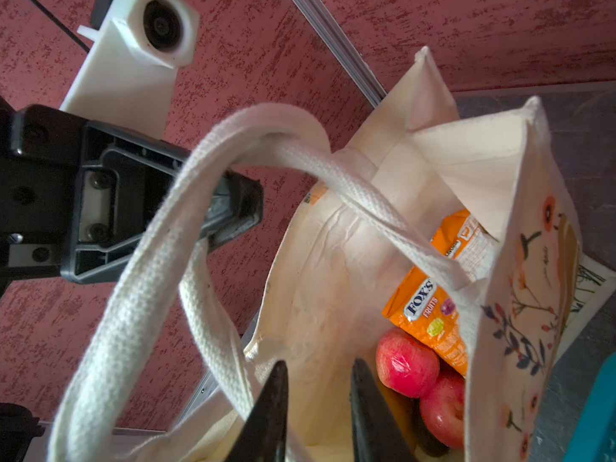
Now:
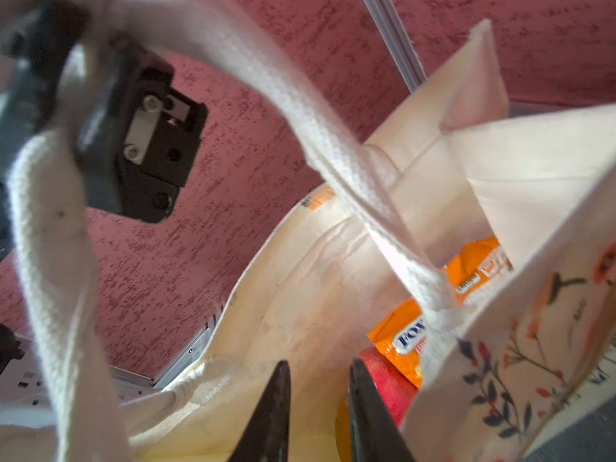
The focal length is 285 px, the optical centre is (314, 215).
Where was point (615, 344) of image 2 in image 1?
[582, 275]
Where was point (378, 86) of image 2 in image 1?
[338, 98]
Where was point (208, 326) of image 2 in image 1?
hidden
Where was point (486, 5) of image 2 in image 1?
[420, 15]
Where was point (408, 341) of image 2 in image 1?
[416, 308]
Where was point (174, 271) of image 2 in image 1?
[173, 314]
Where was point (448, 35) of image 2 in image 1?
[392, 44]
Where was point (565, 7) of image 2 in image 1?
[484, 9]
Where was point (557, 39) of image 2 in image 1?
[483, 34]
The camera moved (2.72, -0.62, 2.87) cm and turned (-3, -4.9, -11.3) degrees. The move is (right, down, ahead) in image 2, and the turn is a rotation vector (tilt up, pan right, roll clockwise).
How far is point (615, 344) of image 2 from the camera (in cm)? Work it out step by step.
Same point in image 1: (582, 275)
Lens distortion: small, but non-square pixels can throw off triangulation
Depth by eye ≈ 27.1 cm
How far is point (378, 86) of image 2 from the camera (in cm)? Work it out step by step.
Same point in image 1: (338, 98)
Lens distortion: small, but non-square pixels can throw off triangulation
Depth by eye ≈ 69.0 cm
